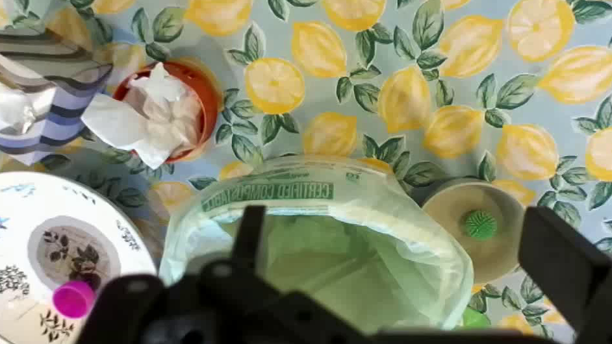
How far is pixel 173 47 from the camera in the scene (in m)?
0.62

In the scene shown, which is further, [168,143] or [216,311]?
[168,143]

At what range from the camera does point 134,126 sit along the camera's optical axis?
583 millimetres

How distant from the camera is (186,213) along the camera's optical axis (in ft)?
1.53

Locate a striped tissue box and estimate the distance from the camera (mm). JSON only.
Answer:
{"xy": [71, 98], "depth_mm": 560}

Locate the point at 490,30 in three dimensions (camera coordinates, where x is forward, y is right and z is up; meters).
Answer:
(0.567, 0.219, 0.169)

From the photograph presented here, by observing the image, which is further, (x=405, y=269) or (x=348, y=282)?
(x=348, y=282)

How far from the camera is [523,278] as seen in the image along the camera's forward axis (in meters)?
0.68

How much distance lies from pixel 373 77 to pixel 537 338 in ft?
1.75

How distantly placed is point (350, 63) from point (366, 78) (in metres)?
0.03

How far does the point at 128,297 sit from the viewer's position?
103 millimetres

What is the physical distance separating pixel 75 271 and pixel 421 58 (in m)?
0.61

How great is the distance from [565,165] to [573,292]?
55.4cm

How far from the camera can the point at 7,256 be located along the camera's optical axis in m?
0.75

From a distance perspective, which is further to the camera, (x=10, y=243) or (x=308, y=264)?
(x=10, y=243)

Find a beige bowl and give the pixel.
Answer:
[444, 215]

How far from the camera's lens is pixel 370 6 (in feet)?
1.87

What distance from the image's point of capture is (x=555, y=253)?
13.9 cm

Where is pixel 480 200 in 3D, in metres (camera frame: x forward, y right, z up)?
(0.631, 0.231, -0.038)
